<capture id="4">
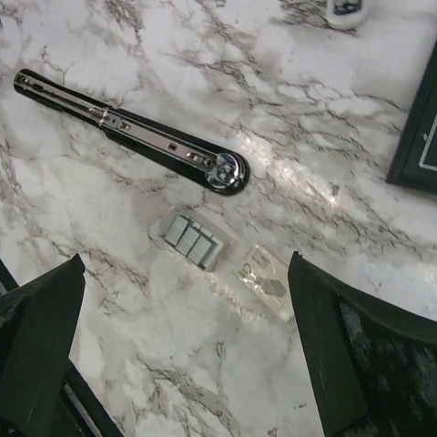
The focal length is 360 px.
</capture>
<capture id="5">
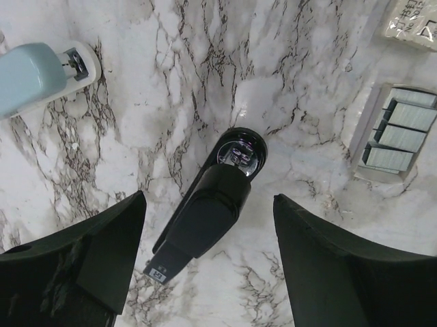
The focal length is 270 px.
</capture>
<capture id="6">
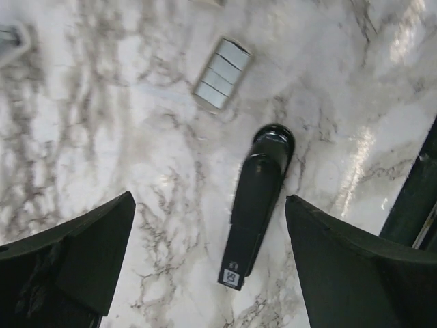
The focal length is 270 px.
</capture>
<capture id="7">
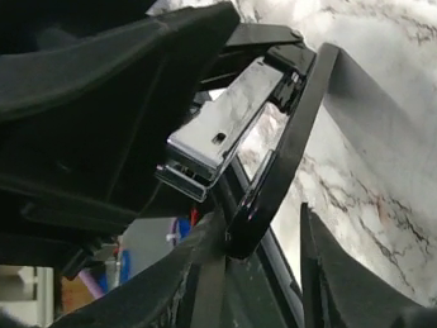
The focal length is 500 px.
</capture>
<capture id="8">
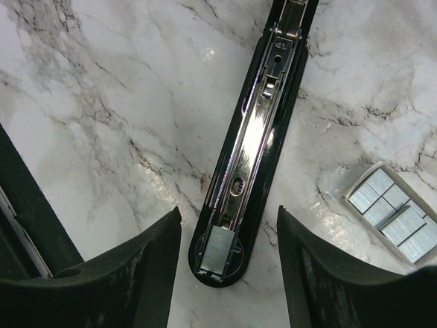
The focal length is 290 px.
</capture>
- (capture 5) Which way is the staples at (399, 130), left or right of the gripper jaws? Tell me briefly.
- It's right for the staples at (399, 130).
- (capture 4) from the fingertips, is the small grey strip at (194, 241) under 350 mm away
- yep
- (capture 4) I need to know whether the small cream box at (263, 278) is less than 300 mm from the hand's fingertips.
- yep
